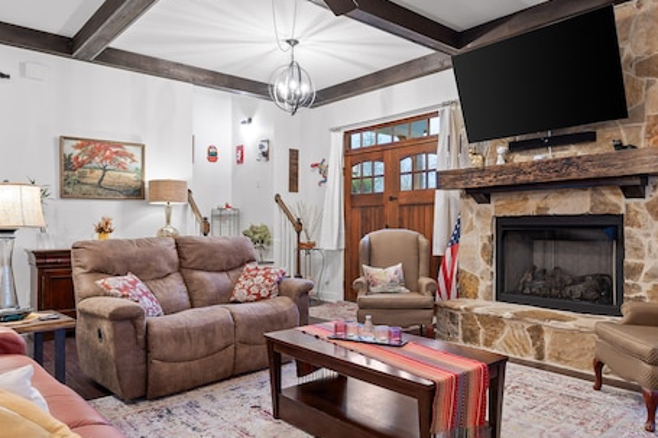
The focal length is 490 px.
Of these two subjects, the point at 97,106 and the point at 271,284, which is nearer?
the point at 271,284

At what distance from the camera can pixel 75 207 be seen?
539 cm

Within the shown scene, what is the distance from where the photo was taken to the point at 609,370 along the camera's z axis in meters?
3.07

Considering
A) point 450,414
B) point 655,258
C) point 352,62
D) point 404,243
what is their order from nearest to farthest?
point 450,414
point 655,258
point 404,243
point 352,62

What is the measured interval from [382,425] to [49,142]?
4618 millimetres

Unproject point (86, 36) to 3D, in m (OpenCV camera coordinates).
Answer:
(-2.28, -1.72, 4.84)

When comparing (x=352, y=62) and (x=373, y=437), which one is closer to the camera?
(x=373, y=437)

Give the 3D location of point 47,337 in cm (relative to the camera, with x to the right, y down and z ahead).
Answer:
(-262, 111, 484)

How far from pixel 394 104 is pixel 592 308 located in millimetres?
3185

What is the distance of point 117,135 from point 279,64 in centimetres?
198

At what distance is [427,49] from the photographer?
512 cm

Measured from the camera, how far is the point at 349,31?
4.66 meters

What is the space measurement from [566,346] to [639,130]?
175 centimetres

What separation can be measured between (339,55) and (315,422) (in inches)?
161

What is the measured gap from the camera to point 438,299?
470 cm

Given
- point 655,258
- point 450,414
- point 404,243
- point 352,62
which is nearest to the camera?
point 450,414

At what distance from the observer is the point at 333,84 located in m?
6.57

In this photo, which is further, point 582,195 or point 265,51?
point 265,51

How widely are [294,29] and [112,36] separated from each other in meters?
1.64

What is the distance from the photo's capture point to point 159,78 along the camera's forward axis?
5950mm

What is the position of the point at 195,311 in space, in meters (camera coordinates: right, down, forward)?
(-0.89, 0.63, 3.39)

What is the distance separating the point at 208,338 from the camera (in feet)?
10.6

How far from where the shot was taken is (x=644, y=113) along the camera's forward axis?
3.53 meters
